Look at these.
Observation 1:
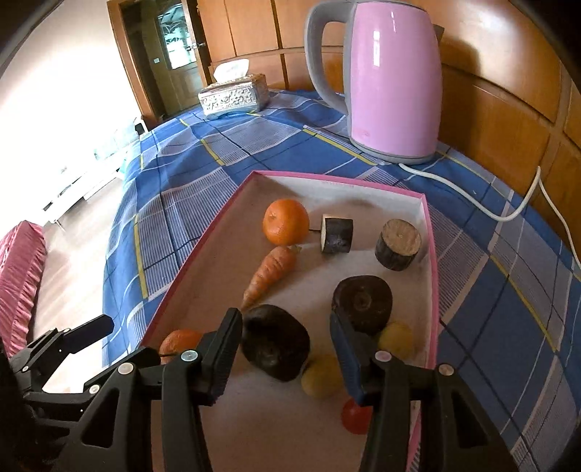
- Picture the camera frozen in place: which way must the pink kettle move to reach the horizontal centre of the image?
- left
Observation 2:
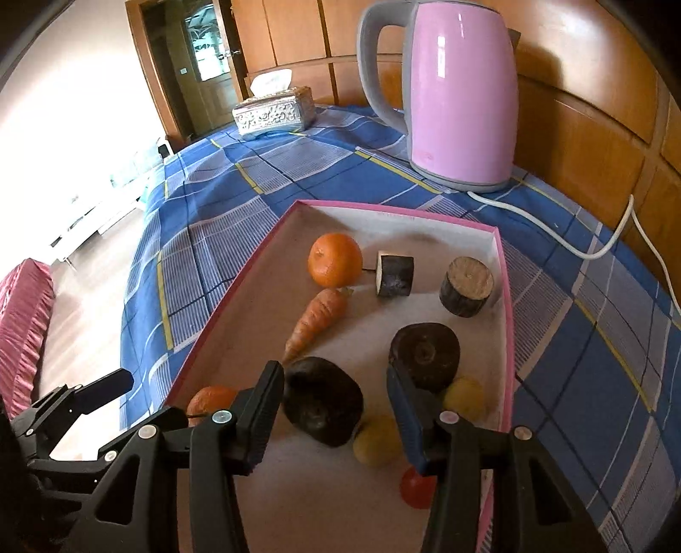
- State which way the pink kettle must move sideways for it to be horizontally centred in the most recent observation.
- left
